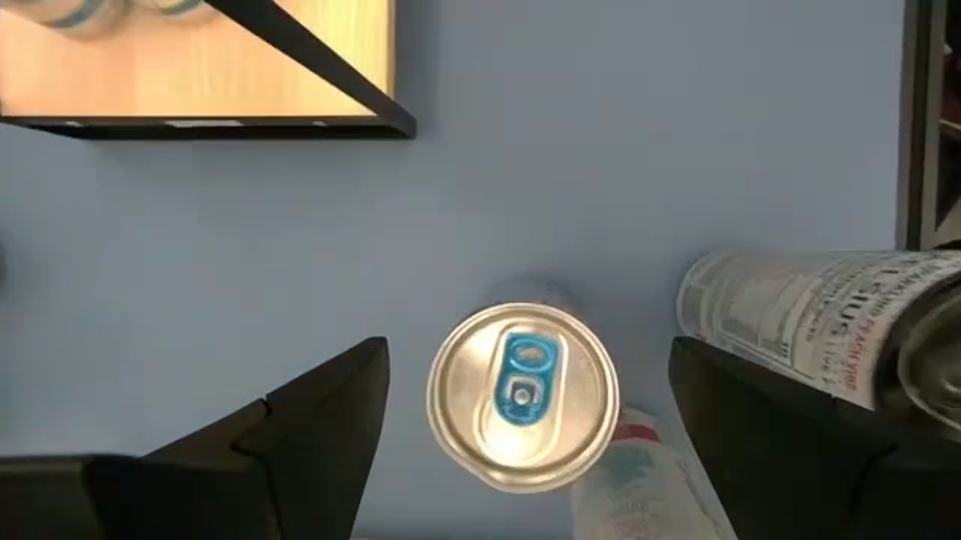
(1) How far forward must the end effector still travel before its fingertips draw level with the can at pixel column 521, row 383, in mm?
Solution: 6 mm
